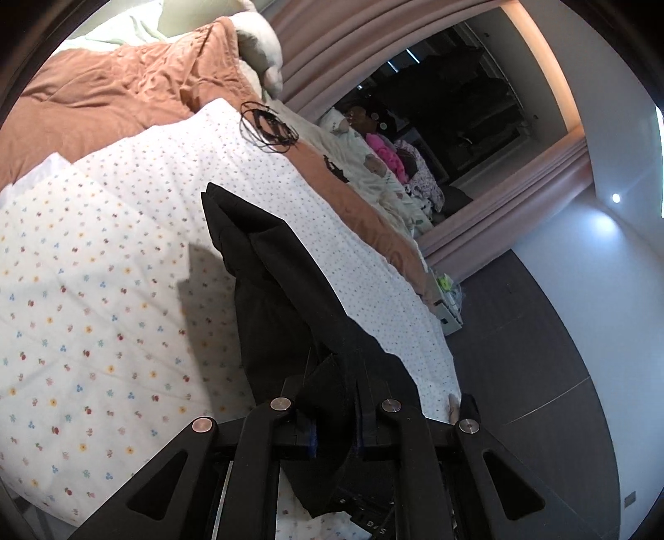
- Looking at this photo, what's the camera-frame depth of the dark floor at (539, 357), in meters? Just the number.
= 1.31
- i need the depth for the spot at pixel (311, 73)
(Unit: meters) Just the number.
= 1.11
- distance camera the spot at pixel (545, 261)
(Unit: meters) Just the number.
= 1.60
